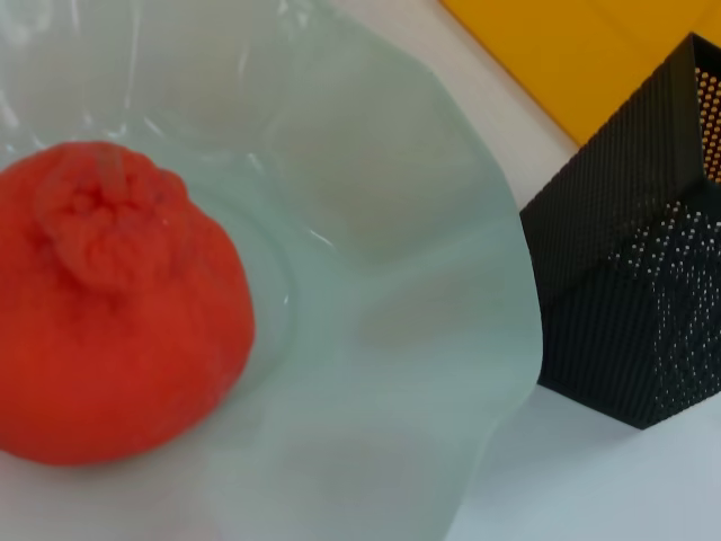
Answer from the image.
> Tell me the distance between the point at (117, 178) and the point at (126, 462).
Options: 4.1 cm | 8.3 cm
8.3 cm
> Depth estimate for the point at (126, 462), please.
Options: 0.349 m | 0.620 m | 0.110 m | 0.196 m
0.196 m
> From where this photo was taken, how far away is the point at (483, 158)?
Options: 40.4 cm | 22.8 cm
22.8 cm
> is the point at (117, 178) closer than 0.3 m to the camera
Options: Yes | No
Yes
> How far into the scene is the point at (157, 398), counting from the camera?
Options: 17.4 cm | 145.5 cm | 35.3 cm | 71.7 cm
17.4 cm
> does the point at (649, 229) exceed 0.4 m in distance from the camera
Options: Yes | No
No
